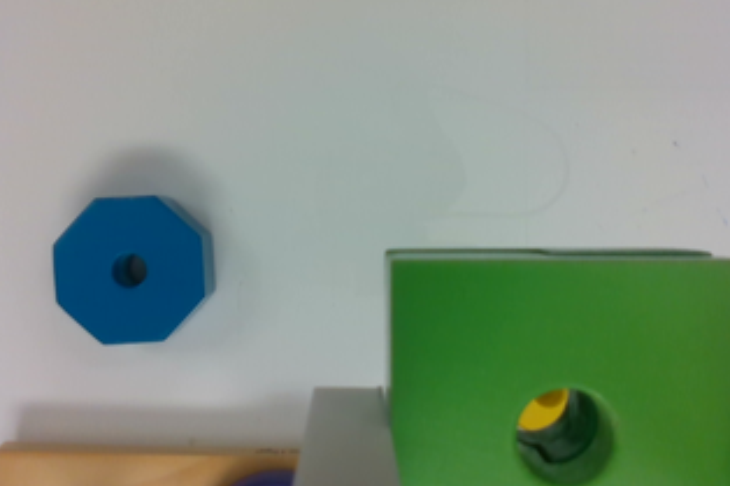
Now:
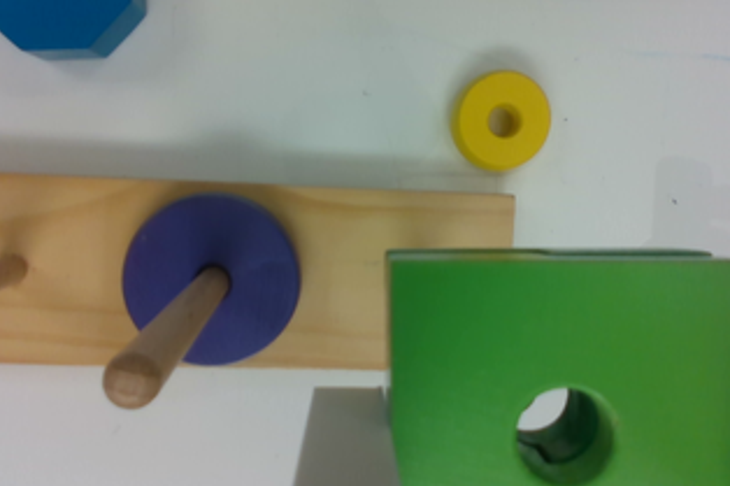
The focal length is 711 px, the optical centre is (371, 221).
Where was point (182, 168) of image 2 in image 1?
[245, 429]
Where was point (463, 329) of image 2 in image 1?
moved
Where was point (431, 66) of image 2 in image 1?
hidden
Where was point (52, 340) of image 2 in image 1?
out of view
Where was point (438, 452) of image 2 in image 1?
moved
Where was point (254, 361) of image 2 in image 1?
out of view
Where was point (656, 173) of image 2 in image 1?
hidden
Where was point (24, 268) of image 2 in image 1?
out of view
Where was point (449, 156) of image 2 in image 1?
hidden
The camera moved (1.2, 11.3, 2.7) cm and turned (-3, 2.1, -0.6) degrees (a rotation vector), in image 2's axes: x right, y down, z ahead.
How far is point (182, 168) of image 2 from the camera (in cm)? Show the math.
In image 1: (245, 429)
Lens distortion: small
With the camera's turn undone = (245, 429) rotated by (3, -2.1, 0.6) degrees = (218, 389)
Disparity in y = 389 − 168 = 221 px
Pixels from centre = 389 − 221 = 168 px
Depth = (focal length × move down − pixels from centre × move ahead) / disparity = (711 × 11.3 − 168 × 2.7) / 221 = (8034.3 − 453.6) / 221 = 7580.7 / 221 = 34.3 cm
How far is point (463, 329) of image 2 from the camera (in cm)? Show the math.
In image 1: it moved, so can't triangulate
Depth by eye ≈ 10.7 cm
